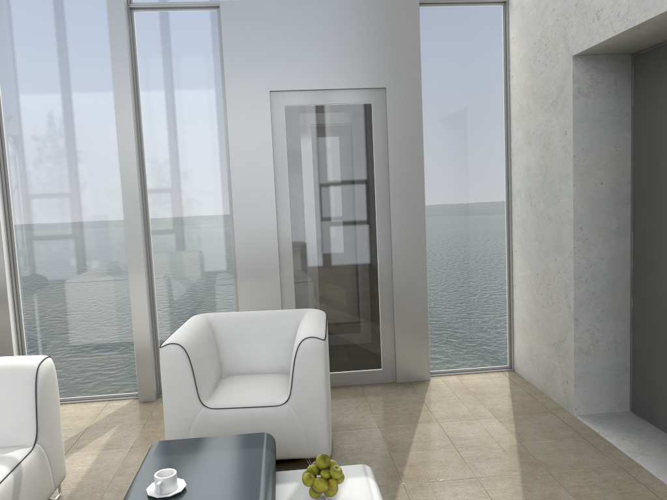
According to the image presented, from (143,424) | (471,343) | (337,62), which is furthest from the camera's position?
(471,343)

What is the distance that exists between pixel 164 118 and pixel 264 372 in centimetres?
190

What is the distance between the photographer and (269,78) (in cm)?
391

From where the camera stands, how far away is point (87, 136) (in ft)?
12.9

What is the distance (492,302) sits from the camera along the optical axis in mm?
4319

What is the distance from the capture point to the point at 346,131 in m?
4.02

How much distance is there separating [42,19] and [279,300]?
246 cm

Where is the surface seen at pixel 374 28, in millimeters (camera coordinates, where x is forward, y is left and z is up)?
(3944, -278, 1514)

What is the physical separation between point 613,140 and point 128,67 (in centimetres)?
306

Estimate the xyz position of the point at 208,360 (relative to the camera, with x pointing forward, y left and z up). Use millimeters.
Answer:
(3083, 666, -589)

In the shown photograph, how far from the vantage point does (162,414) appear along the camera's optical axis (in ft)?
12.4

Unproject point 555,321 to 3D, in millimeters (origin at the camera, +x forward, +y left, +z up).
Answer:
(3641, -1398, -450)

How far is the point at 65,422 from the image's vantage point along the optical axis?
3725mm

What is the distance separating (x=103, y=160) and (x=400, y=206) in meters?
2.07

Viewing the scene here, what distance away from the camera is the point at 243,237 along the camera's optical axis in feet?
13.1

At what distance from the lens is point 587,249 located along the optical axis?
3.37 meters

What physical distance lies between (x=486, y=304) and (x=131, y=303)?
8.38ft

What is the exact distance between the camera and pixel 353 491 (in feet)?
7.08

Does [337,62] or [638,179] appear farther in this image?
[337,62]

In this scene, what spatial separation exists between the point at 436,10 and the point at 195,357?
2904mm

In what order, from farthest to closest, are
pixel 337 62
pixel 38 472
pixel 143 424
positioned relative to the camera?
1. pixel 337 62
2. pixel 143 424
3. pixel 38 472

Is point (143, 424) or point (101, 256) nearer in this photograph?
point (143, 424)
